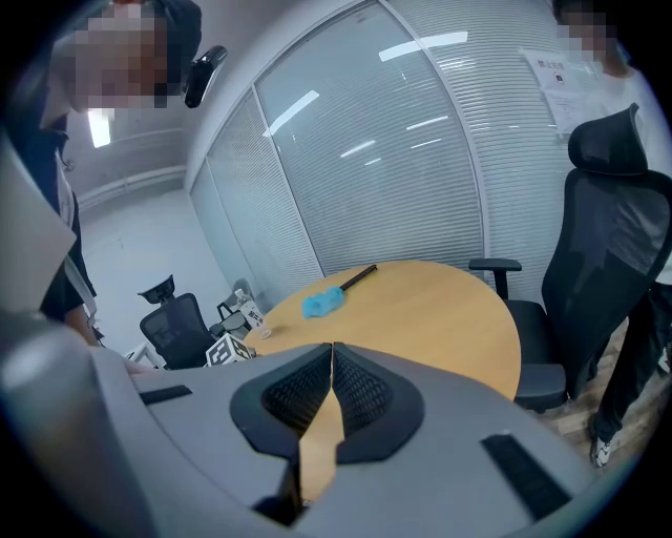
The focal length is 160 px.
### Please report the distance between the lens and pixel [239, 131]. Give it in metres.
1.015

### From the camera's point of view, is pixel [281, 357] or pixel [453, 163] farther away?
pixel [453, 163]

### Depth ordering question: pixel [330, 263] in front of pixel [313, 335] relative to the camera?
No.

### I want to know how far pixel [270, 247] is from the camera. Give it in metres.
1.415

### what is distance of pixel [433, 157] to the camera
Give it in metres.
0.586

### Taking depth into account, what's the distance between pixel [433, 157] and pixel [330, 263]? Give it in metres.
0.901

